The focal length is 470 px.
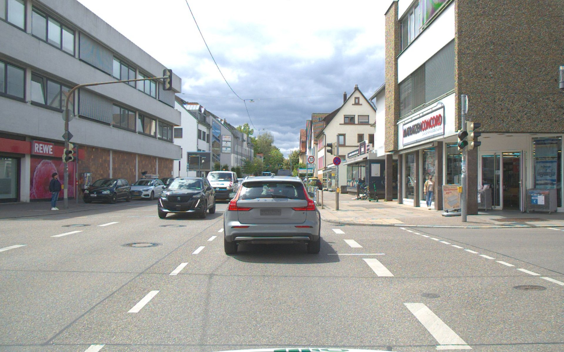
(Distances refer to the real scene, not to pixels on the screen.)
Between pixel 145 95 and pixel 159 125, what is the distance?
5517 mm

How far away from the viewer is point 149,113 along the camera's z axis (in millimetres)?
43405

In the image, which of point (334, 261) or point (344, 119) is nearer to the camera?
point (334, 261)

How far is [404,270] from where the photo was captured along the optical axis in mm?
7471

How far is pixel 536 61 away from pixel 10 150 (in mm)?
24289

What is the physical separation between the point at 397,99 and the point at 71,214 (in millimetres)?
17455

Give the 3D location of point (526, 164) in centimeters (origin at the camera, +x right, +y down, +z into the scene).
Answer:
(916, -31, 1811)

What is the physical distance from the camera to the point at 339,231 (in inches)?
528

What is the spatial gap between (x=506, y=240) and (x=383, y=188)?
76.1 feet

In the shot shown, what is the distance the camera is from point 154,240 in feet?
36.5

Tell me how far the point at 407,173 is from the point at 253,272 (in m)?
21.4

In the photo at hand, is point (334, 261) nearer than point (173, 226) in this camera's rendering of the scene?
Yes

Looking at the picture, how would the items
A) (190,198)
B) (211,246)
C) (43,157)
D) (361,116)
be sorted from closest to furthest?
(211,246) < (190,198) < (43,157) < (361,116)

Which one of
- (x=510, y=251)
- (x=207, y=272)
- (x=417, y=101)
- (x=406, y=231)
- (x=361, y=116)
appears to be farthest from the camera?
(x=361, y=116)

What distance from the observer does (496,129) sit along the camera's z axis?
16.8 m

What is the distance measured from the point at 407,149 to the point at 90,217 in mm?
15689

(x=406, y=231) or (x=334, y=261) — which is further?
(x=406, y=231)

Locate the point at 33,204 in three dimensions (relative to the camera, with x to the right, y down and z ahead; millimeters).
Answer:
(-13430, 1614, 25165)

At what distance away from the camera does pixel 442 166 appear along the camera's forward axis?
20.7 m

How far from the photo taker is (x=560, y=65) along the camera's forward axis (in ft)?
55.2

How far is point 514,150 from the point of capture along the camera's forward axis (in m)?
18.7

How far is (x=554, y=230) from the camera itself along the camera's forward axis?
12880 millimetres

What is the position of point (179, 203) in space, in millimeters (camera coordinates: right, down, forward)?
(-4064, 1077, 17927)
